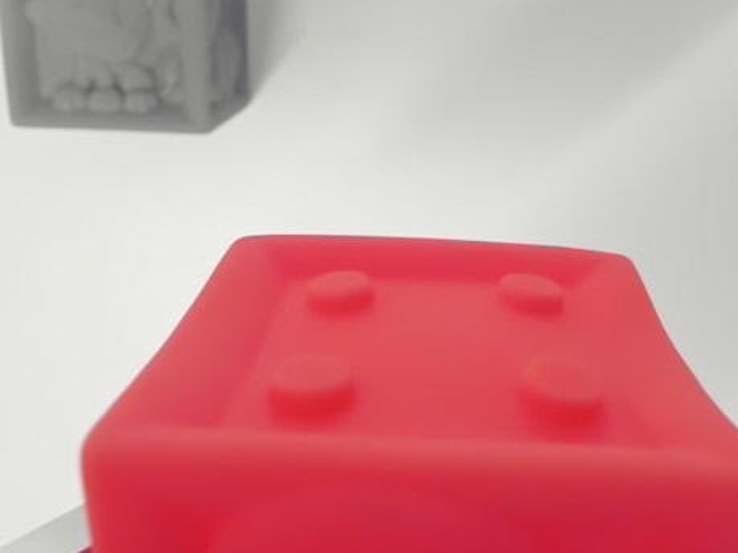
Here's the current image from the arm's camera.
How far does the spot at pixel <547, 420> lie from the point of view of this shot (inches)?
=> In camera coordinates, the spot at pixel <547, 420> has a depth of 2.8 inches.
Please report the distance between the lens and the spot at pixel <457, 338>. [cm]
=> From where the picture was taken, the spot at pixel <457, 338> is about 8.4 centimetres away.
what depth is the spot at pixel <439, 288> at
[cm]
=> The distance between the lens and the spot at pixel <439, 288> is 9.6 centimetres.
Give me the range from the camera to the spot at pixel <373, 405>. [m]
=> The distance from the camera to the spot at pixel <373, 405> is 0.072 metres.
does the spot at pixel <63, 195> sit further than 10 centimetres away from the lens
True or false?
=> true
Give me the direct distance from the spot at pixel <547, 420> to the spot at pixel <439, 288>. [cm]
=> The real-world distance between the spot at pixel <547, 420> and the spot at pixel <439, 288> is approximately 2.9 centimetres.
